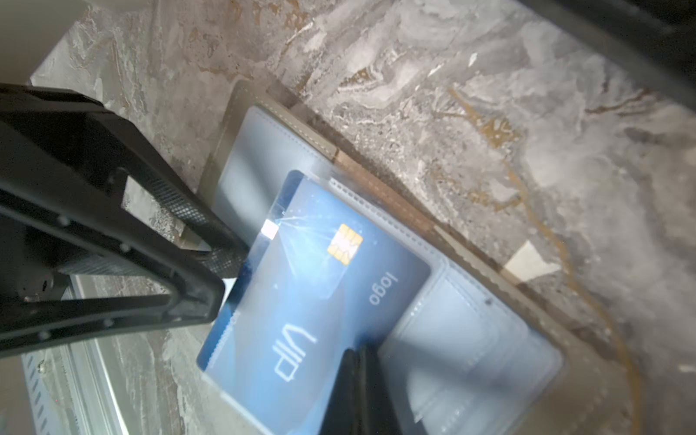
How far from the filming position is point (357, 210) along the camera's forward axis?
0.315 ft

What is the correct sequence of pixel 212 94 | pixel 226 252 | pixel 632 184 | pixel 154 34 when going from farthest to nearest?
1. pixel 154 34
2. pixel 212 94
3. pixel 226 252
4. pixel 632 184

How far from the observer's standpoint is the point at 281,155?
0.119m

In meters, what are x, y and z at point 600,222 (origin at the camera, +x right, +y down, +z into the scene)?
(0.065, 0.001, 0.074)

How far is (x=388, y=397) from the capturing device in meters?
0.074

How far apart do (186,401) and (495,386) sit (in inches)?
6.20

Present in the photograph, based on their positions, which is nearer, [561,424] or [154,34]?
[561,424]

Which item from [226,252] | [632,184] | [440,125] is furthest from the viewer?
[226,252]

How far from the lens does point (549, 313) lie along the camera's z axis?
0.261 ft

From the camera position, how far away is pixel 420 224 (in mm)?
95

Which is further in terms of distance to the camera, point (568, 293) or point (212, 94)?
point (212, 94)

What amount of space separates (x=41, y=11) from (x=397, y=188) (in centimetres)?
12.9

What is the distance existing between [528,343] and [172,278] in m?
0.105

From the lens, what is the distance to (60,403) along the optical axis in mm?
244

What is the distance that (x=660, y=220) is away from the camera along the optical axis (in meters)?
0.068

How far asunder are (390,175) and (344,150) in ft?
0.073

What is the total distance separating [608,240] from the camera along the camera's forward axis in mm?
73

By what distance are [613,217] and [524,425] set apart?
55mm

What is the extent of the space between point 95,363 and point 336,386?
23.1cm

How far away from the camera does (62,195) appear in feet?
0.262

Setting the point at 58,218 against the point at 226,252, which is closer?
the point at 58,218

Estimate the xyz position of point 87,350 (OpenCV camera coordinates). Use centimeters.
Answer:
(-19.1, 9.1, 22.6)

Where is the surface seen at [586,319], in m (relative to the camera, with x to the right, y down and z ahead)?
(0.062, 0.025, 0.076)
